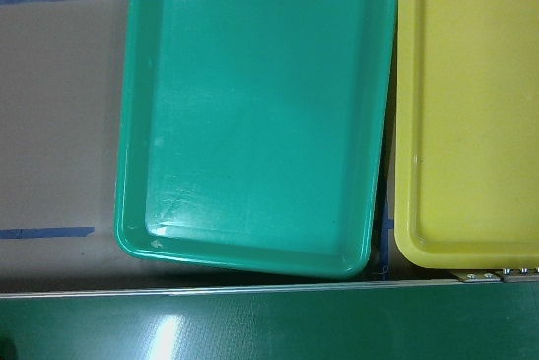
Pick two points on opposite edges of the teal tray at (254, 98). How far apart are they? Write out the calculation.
Actual size ≈ 25.0 cm
Opposite edges: (121, 120), (381, 140)
Apparent size = √((381 − 121)² + (140 − 120)²) = 261 px
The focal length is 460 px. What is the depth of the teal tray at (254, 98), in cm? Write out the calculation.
Depth = focal length × actual size / apparent size = 460 × 25.0 / 261 = 44.1 cm
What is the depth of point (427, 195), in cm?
45.7
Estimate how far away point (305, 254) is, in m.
0.465
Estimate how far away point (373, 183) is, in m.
0.437
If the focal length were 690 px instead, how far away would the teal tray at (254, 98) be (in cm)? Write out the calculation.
Depth = focal length × actual size / apparent size = 690 × 25.0 / 261 = 66.1 cm
